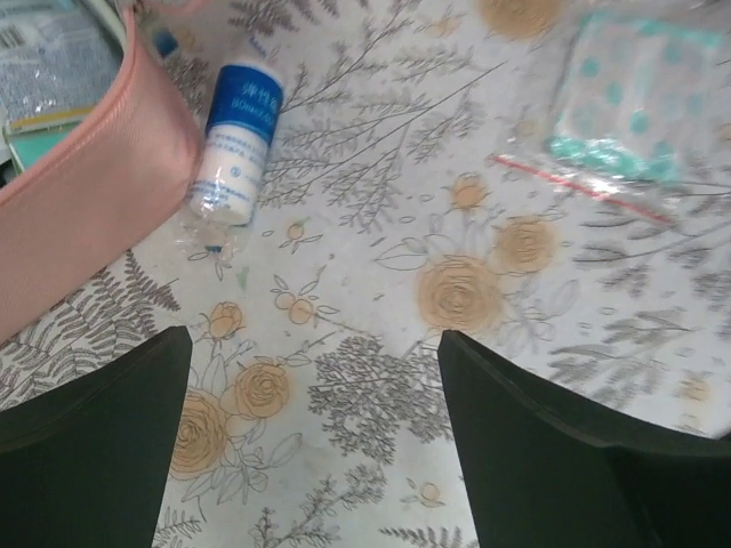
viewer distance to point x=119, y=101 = 18cm
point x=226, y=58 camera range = 28cm
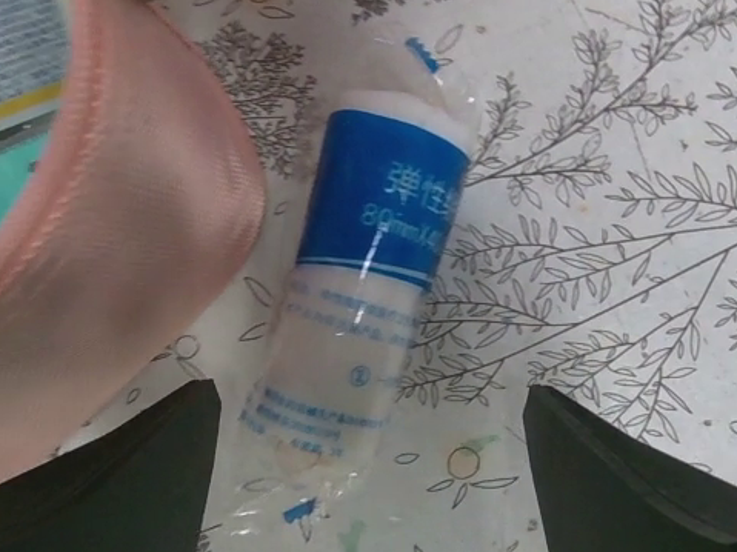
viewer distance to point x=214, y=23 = 19cm
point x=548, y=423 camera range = 13cm
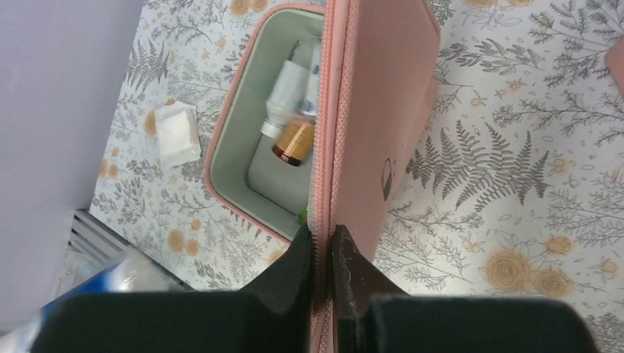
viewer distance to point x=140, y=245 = 65cm
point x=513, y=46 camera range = 37cm
